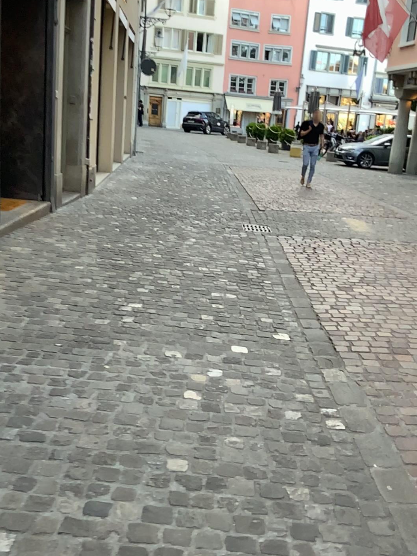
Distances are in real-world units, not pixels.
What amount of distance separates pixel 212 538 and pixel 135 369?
1.35 meters

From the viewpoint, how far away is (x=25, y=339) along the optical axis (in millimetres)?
3510

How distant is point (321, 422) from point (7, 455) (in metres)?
1.37

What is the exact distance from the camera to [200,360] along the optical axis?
3.49m

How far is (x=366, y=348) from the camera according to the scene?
152 inches

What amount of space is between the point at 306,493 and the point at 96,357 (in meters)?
1.46

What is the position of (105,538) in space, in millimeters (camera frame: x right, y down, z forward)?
(-316, 800, 1996)

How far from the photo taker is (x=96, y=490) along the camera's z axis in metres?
2.23

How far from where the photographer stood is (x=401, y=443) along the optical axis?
2777 mm

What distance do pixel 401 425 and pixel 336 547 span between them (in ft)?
3.29

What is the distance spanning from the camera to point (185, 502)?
222 centimetres

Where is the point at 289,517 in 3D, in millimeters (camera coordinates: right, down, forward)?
(278, 821, 2203)

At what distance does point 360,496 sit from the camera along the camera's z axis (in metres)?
2.36

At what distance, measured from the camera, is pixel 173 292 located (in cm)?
470

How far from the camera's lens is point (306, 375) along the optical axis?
11.3ft

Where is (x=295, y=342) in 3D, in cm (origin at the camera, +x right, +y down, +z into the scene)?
(54, 40, 391)
